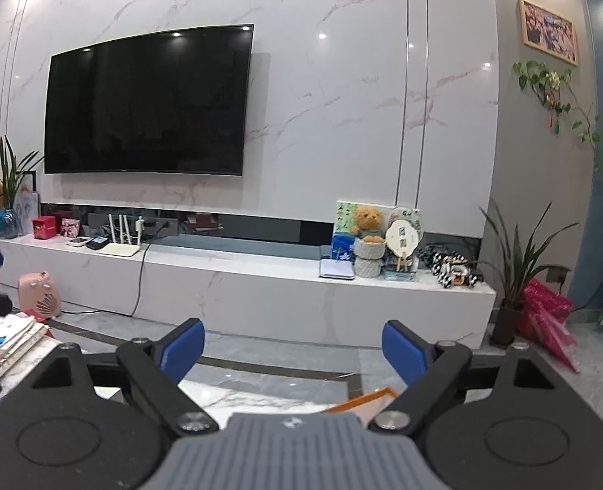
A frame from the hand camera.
The range from the camera to the spot at pixel (x=423, y=34) is 1.27 m.
From where the picture was taken, the spot at pixel (x=406, y=167) is about 1.46 m away.
In camera coordinates, the spot at pixel (x=37, y=186) has a depth of 1.59 m.
